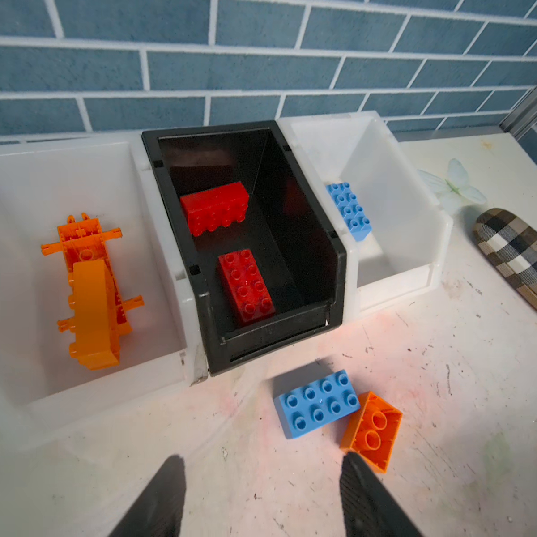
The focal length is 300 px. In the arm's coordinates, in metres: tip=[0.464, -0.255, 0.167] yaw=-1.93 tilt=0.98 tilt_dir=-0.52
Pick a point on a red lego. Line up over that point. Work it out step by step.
Red lego: pixel (238, 267)
Where the gripper would land: (216, 460)
Error right in the picture ~ 0.007 m
Error up in the picture ~ 0.143 m
Picture right, in the arm's axes = (cos(yaw), sin(yaw)) = (cos(-1.93), sin(-1.93)) = (-0.352, -0.936)
Picture up, in the arm's axes = (-sin(yaw), cos(yaw)) = (0.936, -0.352)
Move = error right * picture right + error up * picture up = 0.007 * (-0.352, -0.936) + 0.143 * (0.936, -0.352) = (0.131, -0.057) m
Goal = tip + move = (0.464, -0.255) + (0.131, -0.057) = (0.595, -0.312) m
Length of the move = sqrt(0.131**2 + (-0.057)**2) = 0.143 m
Lined up before the move (within 0.02 m)? 0.143 >= 0.02, so no
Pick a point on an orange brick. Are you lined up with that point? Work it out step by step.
Orange brick: pixel (372, 428)
Where the gripper would land: (216, 460)
Error right in the picture ~ 0.120 m
Error up in the picture ~ 0.021 m
Picture right, in the arm's axes = (cos(yaw), sin(yaw)) = (cos(-1.93), sin(-1.93)) = (-0.352, -0.936)
Picture up, in the arm's axes = (-sin(yaw), cos(yaw)) = (0.936, -0.352)
Move = error right * picture right + error up * picture up = 0.120 * (-0.352, -0.936) + 0.021 * (0.936, -0.352) = (-0.023, -0.120) m
Goal = tip + move = (0.464, -0.255) + (-0.023, -0.120) = (0.441, -0.375) m
Length of the move = sqrt((-0.023)**2 + (-0.120)**2) = 0.122 m
Lined up (within 0.02 m)? 0.122 >= 0.02, so no
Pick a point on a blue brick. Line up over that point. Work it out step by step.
Blue brick: pixel (318, 403)
Where the gripper would land: (216, 460)
Error right in the picture ~ 0.077 m
Error up in the picture ~ 0.036 m
Picture right, in the arm's axes = (cos(yaw), sin(yaw)) = (cos(-1.93), sin(-1.93)) = (-0.352, -0.936)
Picture up, in the arm's axes = (-sin(yaw), cos(yaw)) = (0.936, -0.352)
Move = error right * picture right + error up * picture up = 0.077 * (-0.352, -0.936) + 0.036 * (0.936, -0.352) = (0.007, -0.085) m
Goal = tip + move = (0.464, -0.255) + (0.007, -0.085) = (0.471, -0.340) m
Length of the move = sqrt(0.007**2 + (-0.085)**2) = 0.085 m
Lined up before the move (within 0.02 m)? 0.085 >= 0.02, so no
